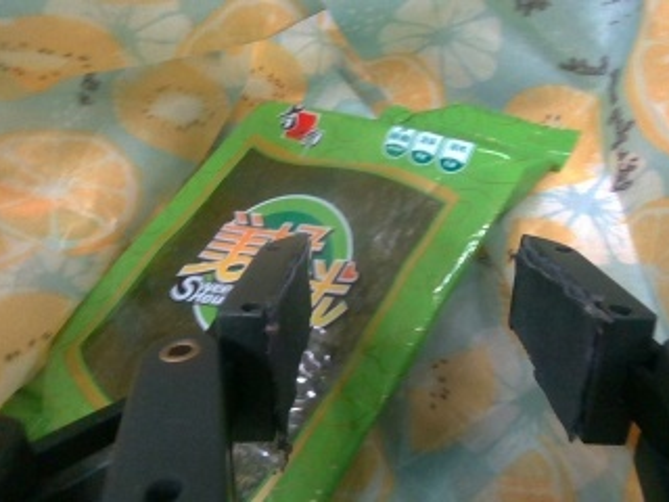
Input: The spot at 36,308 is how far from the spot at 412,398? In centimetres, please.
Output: 11.1
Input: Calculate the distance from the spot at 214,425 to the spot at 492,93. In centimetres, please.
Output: 13.4
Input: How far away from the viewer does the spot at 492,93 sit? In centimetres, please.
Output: 14.6
